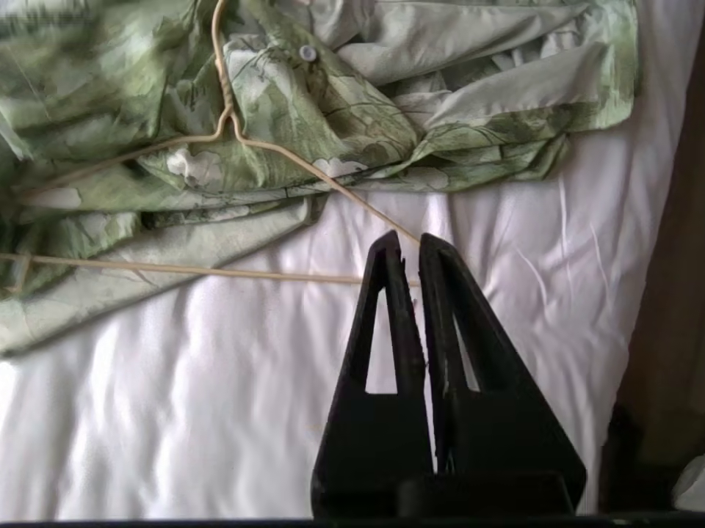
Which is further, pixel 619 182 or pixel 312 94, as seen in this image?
pixel 619 182

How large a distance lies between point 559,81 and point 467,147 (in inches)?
4.14

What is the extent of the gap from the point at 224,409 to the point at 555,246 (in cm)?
32.9

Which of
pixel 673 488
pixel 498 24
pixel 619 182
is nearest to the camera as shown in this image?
pixel 498 24

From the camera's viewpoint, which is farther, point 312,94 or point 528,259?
point 528,259

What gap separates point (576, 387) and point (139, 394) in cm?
39.4

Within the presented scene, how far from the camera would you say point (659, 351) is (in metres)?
1.187

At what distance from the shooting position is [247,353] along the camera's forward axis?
1.297 feet

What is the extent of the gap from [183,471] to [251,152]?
0.264 m

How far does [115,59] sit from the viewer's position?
13.11 inches

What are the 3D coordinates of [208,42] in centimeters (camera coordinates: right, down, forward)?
(-10.4, -16.1, 34.8)

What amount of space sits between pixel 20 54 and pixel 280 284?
0.233m

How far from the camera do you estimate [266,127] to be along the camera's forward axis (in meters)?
0.354

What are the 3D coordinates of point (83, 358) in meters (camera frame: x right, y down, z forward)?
(-0.209, 0.073, 0.376)

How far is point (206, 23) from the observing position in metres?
0.343

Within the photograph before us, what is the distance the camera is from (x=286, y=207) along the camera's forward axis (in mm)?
390

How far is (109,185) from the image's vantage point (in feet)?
1.159

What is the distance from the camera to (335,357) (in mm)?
408

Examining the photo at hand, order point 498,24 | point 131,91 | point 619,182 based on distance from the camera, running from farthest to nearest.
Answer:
point 619,182 → point 498,24 → point 131,91

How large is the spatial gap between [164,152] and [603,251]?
0.398 metres

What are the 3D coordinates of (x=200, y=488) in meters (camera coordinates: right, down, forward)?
(-0.125, 0.185, 0.395)

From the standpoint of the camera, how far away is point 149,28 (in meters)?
0.332
